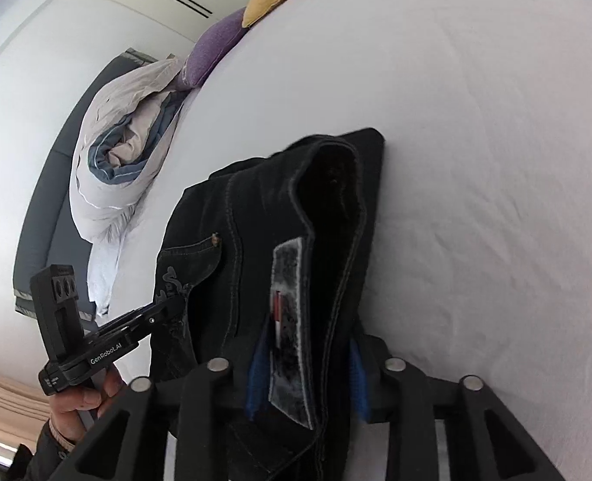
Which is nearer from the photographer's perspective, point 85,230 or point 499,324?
point 499,324

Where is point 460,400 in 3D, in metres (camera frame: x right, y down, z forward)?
(0.051, 0.050, 0.059)

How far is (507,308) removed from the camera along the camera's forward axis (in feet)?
0.237

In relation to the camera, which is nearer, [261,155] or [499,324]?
[499,324]

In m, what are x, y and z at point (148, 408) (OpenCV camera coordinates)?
(-0.043, 0.048, 0.056)

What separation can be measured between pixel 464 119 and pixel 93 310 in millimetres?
1716

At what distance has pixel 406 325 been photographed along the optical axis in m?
0.099

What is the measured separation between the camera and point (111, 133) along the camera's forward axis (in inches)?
25.34

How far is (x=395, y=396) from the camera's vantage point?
6.7 centimetres

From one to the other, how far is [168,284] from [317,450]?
19.2 centimetres

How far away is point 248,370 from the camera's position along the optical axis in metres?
0.079

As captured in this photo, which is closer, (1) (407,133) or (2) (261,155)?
(1) (407,133)

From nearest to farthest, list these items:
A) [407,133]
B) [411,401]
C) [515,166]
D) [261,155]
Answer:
[411,401] → [515,166] → [407,133] → [261,155]

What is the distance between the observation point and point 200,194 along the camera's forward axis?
21.3cm

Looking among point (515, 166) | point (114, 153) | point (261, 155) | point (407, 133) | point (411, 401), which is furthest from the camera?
point (114, 153)

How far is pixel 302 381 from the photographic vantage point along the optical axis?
0.290ft

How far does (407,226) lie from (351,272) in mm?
37

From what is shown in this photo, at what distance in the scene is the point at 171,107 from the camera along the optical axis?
2.777 ft

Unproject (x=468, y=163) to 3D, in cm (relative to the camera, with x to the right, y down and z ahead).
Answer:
(7.9, -3.6, 10.0)

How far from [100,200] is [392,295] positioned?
0.839 meters

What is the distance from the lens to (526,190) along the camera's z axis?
7.6cm

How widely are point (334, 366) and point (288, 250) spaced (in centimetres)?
5.0

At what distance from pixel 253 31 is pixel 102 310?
122.2 centimetres
